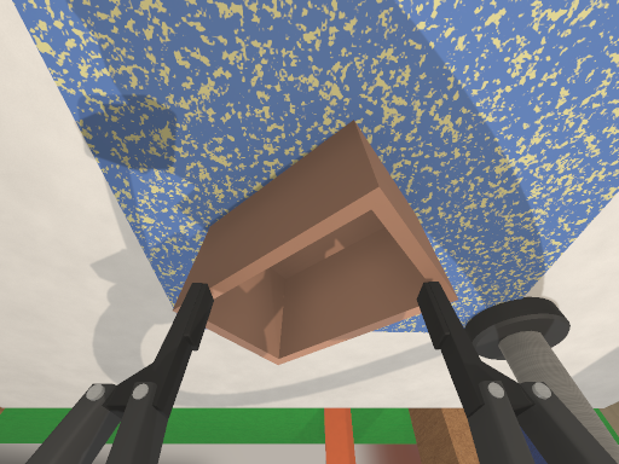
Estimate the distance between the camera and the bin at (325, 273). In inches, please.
8.2

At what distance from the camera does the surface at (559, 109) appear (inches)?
5.8

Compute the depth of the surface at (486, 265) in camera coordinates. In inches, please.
9.0

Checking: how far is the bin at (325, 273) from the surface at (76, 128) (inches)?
7.1

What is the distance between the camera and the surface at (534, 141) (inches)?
6.3

